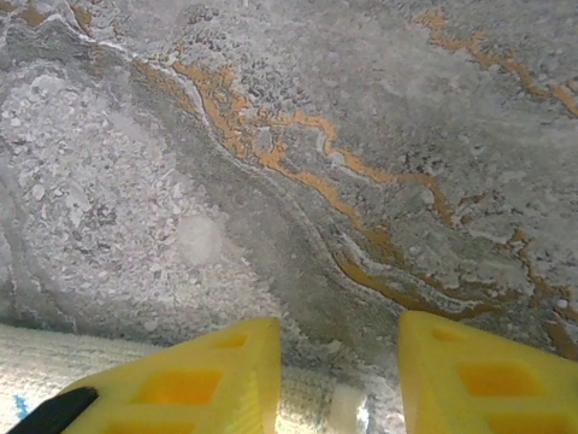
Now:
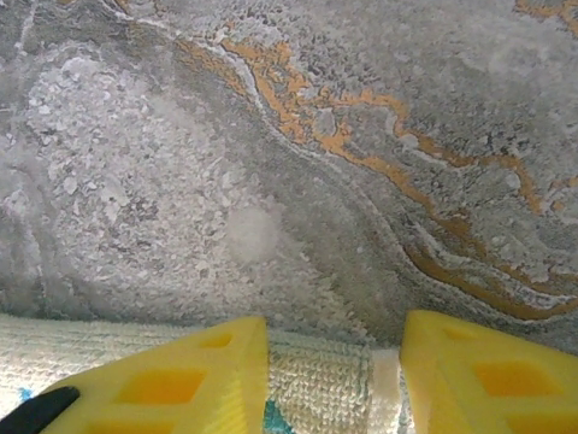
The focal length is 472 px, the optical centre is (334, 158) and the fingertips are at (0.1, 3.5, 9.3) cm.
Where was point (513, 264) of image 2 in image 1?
[428, 272]
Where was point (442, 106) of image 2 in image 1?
[366, 127]
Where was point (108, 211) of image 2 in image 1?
[72, 216]
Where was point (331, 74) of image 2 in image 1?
[269, 96]
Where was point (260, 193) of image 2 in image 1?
[207, 202]
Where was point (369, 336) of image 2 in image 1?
[302, 335]
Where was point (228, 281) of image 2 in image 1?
[178, 282]
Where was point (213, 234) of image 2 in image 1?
[165, 239]
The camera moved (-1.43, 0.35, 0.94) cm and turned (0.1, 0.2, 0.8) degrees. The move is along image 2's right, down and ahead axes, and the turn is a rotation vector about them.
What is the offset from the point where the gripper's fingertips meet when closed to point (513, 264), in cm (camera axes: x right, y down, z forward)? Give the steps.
Match in image 1: (428, 272)
Lens distortion: small
Without the rotation = (428, 272) rotated by (-0.1, -0.2, -0.8) degrees = (428, 271)
Shift in x = 428 - 513 = -85 px
Pixels from centre = 428 - 334 = 94 px
Depth = (focal length × move right - pixels from centre × move ahead) / shift = (472 × (-1.43) - 94 × 0.94) / (-85) = (-674.96 - 88.36) / (-85) = -763.32 / (-85) = 9.0 cm
Right of the camera = (x - centre x) × depth / focal length = (513 - 334) × 9.0 / 472 = 3.4 cm
Down from the camera = (y - centre y) × depth / focal length = (264 - 158) × 9.0 / 472 = 2.0 cm
From the fingertips = (right, down, depth) - fingertips = (3.4, 2.0, 9.0) - (0.1, 3.5, 9.3) = (3.3, -1.5, -0.3) cm
Between the fingers? maybe
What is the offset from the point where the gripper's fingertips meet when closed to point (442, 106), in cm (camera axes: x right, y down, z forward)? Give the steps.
Match in image 1: (366, 127)
Lens distortion: small
Without the rotation = (366, 127) rotated by (-0.1, -0.2, -0.8) degrees = (364, 127)
Shift in x = 364 - 442 = -78 px
Pixels from centre = 364 - 334 = 30 px
Depth = (focal length × move right - pixels from centre × move ahead) / shift = (472 × (-1.43) - 30 × 0.94) / (-78) = (-674.96 - 28.2) / (-78) = -703.16 / (-78) = 9.0 cm
Right of the camera = (x - centre x) × depth / focal length = (442 - 334) × 9.0 / 472 = 2.1 cm
Down from the camera = (y - centre y) × depth / focal length = (106 - 158) × 9.0 / 472 = -1.0 cm
From the fingertips = (right, down, depth) - fingertips = (2.1, -1.0, 9.0) - (0.1, 3.5, 9.3) = (2.0, -4.5, -0.3) cm
Between the fingers? no
